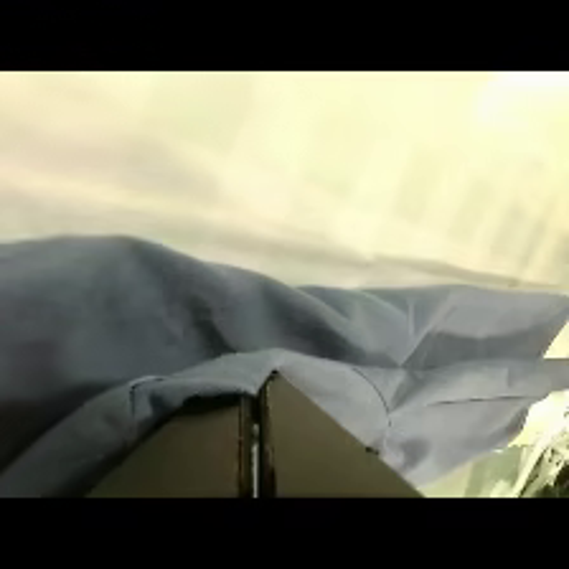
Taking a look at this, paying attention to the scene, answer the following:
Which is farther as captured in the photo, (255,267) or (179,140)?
(255,267)

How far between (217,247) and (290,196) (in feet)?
0.131

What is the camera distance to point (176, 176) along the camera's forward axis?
19.9 centimetres

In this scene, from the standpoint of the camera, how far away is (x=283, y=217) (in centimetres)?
24.7

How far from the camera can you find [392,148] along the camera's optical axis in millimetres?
282

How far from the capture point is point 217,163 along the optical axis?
20.9cm

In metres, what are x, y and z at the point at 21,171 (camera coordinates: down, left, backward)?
(-0.032, 0.064, -0.160)

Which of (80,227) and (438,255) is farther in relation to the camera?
(438,255)

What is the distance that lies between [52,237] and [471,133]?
0.801 ft

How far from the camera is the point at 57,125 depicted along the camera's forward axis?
0.530ft

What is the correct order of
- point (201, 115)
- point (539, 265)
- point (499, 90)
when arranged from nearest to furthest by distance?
1. point (201, 115)
2. point (499, 90)
3. point (539, 265)

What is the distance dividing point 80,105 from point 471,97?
22.2cm

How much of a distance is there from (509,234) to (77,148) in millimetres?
351

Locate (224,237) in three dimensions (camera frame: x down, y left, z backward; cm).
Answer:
(-2.1, 1.5, -22.7)

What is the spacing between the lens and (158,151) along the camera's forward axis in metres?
0.189

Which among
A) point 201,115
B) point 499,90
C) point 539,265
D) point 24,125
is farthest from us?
point 539,265

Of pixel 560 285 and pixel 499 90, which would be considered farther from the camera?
pixel 560 285

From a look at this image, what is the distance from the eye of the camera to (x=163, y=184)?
196 mm

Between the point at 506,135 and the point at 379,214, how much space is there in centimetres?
12.4

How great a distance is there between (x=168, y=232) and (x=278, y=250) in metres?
0.061

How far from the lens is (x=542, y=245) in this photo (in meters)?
0.500

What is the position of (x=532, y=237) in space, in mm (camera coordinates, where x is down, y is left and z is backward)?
(-44, -208, -476)

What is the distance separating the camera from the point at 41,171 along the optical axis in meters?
0.164
